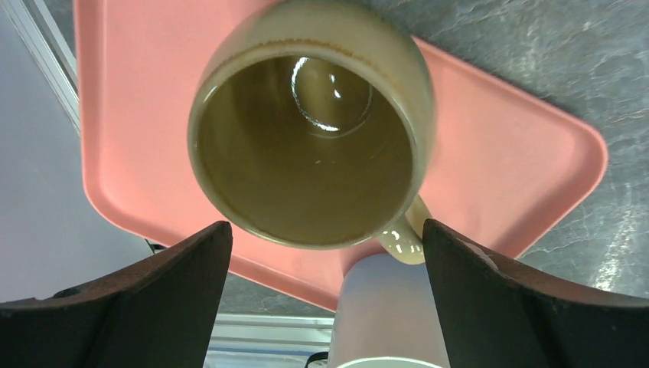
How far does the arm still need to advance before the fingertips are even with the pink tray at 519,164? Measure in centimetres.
approximately 5.6 centimetres
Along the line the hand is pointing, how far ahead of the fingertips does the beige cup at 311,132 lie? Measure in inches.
approximately 2.7 inches
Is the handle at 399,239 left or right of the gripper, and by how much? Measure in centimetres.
right by 3.5 centimetres
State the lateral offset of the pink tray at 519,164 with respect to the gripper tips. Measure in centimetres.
right by 11.9 centimetres
